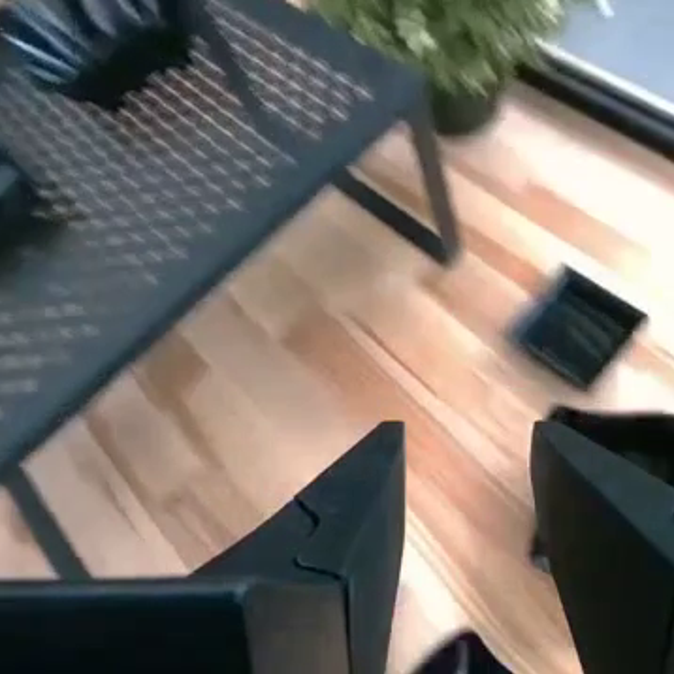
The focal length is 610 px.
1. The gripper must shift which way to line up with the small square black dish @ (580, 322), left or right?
right
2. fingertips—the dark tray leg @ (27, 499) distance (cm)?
40.2 cm
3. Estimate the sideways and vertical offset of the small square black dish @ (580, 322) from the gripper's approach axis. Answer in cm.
8.8 cm to the right, 6.6 cm down
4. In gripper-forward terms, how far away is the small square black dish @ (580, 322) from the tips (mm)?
260 mm
